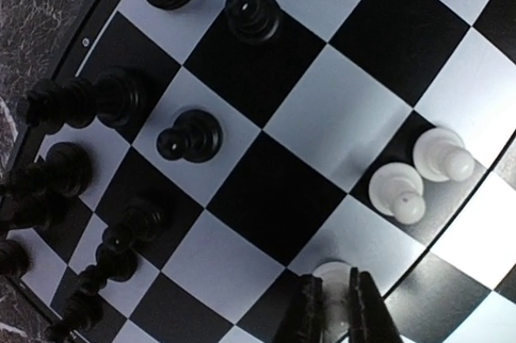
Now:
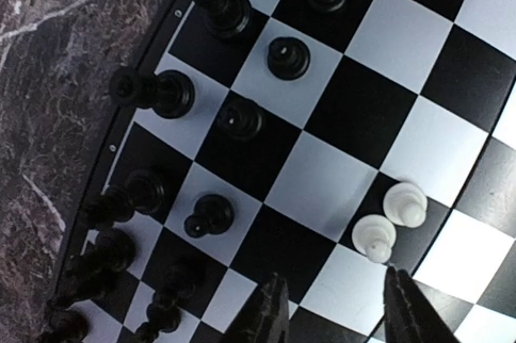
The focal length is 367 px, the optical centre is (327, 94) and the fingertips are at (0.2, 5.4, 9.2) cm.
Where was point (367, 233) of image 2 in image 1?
[392, 184]
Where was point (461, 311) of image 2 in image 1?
[475, 298]
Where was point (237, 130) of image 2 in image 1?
[248, 22]
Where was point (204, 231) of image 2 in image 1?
[181, 153]
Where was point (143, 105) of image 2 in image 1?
out of view
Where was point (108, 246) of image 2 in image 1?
[59, 163]
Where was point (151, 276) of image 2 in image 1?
[107, 208]
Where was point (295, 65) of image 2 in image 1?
out of view
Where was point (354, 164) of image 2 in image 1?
[384, 96]
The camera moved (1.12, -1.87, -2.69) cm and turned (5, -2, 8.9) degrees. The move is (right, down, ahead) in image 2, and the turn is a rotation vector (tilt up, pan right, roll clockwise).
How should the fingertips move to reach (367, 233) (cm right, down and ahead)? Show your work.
Match in image 1: (392, 184)
Lens distortion: small
Without the rotation = (392, 184) rotated by (-5, 2, -8.9) degrees = (423, 207)
Shift in x = 423 - 367 = 56 px
Pixels from centre = 423 - 327 = 96 px
Depth = (focal length * move right - pixels from centre * move ahead) / shift = (367 * 1.12 - 96 * (-2.69)) / 56 = (411.04 - (-258.24)) / 56 = 669.28 / 56 = 12.0 cm
Right of the camera ≈ 1.4 cm
Down from the camera ≈ 4.8 cm
From the fingertips = (right, down, depth) - fingertips = (1.4, 4.8, 12.0) - (0.2, 5.4, 9.2) = (1.2, -0.6, 2.8) cm
Between the fingers? no
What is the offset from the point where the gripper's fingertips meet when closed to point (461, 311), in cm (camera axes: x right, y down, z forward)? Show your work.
Match in image 1: (475, 298)
Lens distortion: significant, but it mostly cancels in the depth
Without the rotation = (475, 298) rotated by (-5, 2, -8.9) degrees = (533, 317)
Shift in x = 533 - 461 = 72 px
Pixels from centre = 533 - 327 = 206 px
Depth = (focal length * move right - pixels from centre * move ahead) / shift = (367 * 1.12 - 206 * (-2.69)) / 72 = (411.04 - (-554.14)) / 72 = 965.18 / 72 = 13.4 cm
Right of the camera ≈ 5.9 cm
Down from the camera ≈ 9.5 cm
From the fingertips = (right, down, depth) - fingertips = (5.9, 9.5, 13.4) - (0.2, 5.4, 9.2) = (5.7, 4.1, 4.2) cm
Between the fingers? no
